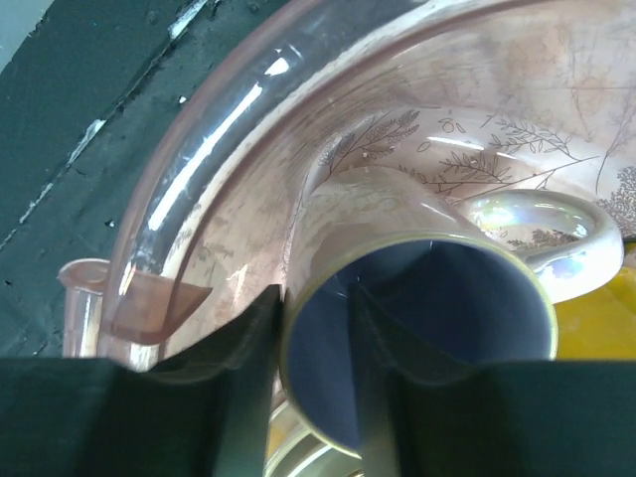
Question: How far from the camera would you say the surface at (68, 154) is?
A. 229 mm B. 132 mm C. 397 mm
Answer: A. 229 mm

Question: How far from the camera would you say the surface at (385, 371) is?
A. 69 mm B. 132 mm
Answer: A. 69 mm

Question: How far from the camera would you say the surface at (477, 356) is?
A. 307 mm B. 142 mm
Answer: B. 142 mm

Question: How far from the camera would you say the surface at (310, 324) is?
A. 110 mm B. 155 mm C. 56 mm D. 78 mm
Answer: B. 155 mm

